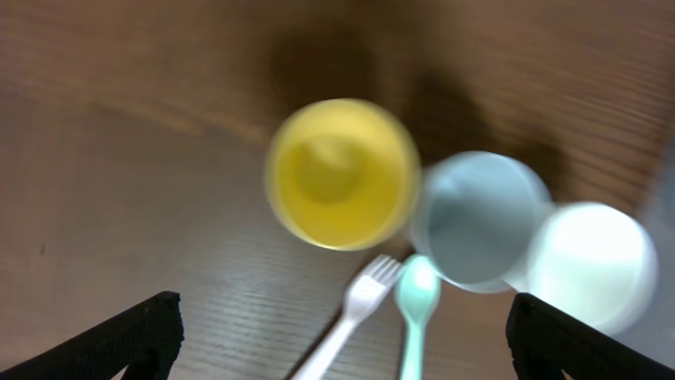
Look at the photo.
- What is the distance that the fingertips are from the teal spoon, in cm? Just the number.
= 18.9
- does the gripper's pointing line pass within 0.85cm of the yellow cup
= No.
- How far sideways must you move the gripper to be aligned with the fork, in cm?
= right: 2.5
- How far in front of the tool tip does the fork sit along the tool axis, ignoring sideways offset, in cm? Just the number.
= 13.7
